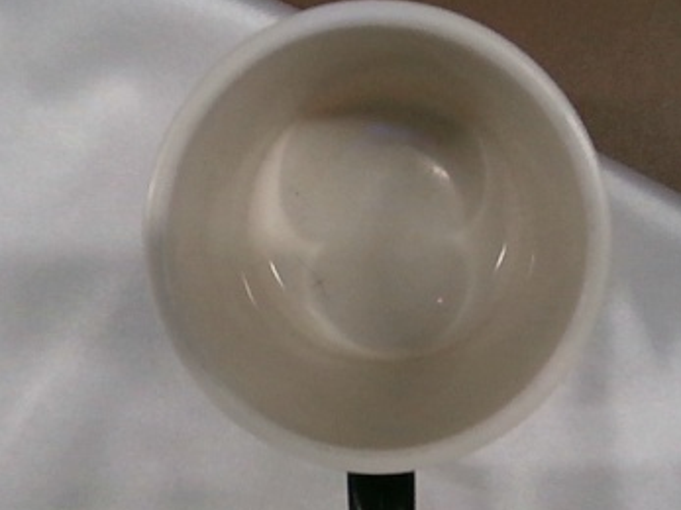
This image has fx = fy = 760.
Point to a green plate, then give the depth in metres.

Green plate not found.

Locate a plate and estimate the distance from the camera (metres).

Plate not found.

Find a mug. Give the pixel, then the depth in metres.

[377, 226], 0.242 metres

